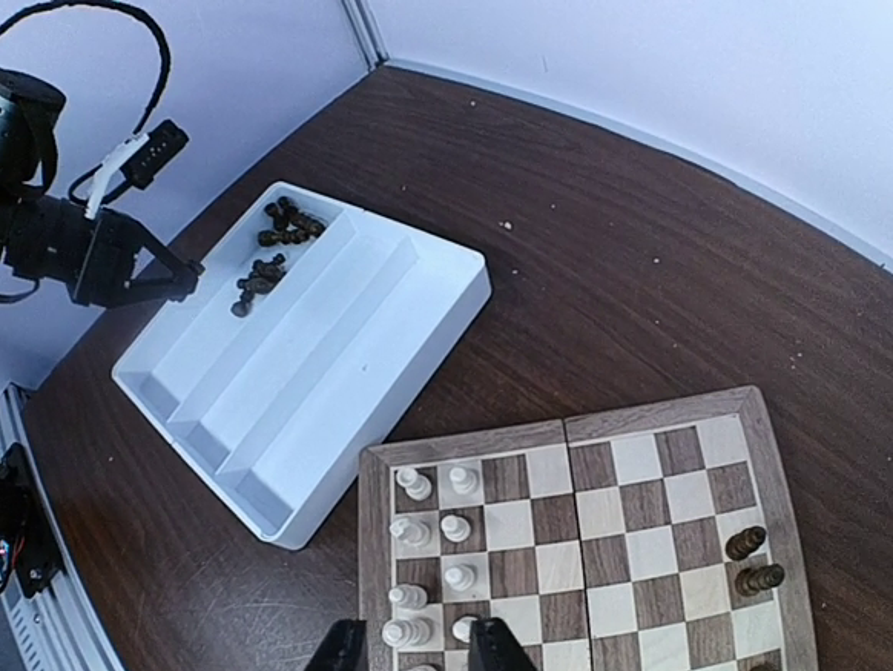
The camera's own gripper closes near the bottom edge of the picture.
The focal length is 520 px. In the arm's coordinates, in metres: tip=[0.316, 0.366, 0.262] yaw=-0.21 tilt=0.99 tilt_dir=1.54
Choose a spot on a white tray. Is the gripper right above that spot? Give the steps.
White tray: pixel (270, 399)
Going straight down, the gripper lands at: (523, 645)
Offset right in the image ~ -0.195 m
Offset up in the image ~ 0.203 m
Image right, in the arm's axes = (cos(yaw), sin(yaw)) = (cos(-0.21), sin(-0.21)) = (0.978, -0.208)
Image up, in the arm's axes = (-sin(yaw), cos(yaw)) = (0.208, 0.978)
Move = offset right * image right + offset up * image up = -0.195 * (0.978, -0.208) + 0.203 * (0.208, 0.978) = (-0.148, 0.239) m
Target = tip + move = (0.316, 0.366) + (-0.148, 0.239) = (0.168, 0.605) m
Length of the move = sqrt((-0.148)**2 + 0.239**2) = 0.281 m
Lined up (within 0.02 m)? 0.281 >= 0.02, so no
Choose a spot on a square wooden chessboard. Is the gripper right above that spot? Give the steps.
Square wooden chessboard: pixel (605, 515)
Going straight down, the gripper lands at: (523, 645)
Offset right in the image ~ 0.059 m
Offset up in the image ~ 0.074 m
Image right, in the arm's axes = (cos(yaw), sin(yaw)) = (cos(-0.21), sin(-0.21)) = (0.978, -0.208)
Image up, in the arm's axes = (-sin(yaw), cos(yaw)) = (0.208, 0.978)
Move = offset right * image right + offset up * image up = 0.059 * (0.978, -0.208) + 0.074 * (0.208, 0.978) = (0.073, 0.060) m
Target = tip + move = (0.316, 0.366) + (0.073, 0.060) = (0.389, 0.426) m
Length of the move = sqrt(0.073**2 + 0.060**2) = 0.094 m
Lined up (within 0.02 m)? 0.094 >= 0.02, so no
